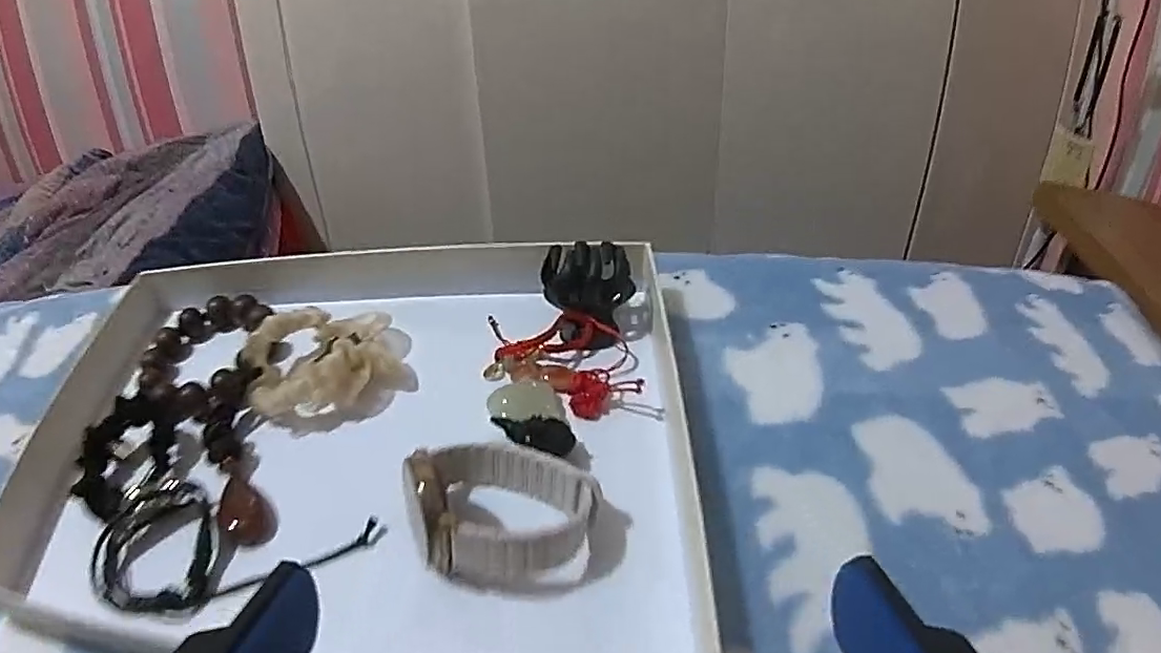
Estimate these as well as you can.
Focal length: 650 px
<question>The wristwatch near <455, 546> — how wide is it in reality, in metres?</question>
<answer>0.069</answer>
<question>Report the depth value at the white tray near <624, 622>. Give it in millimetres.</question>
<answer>230</answer>
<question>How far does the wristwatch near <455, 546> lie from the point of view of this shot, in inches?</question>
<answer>8.8</answer>
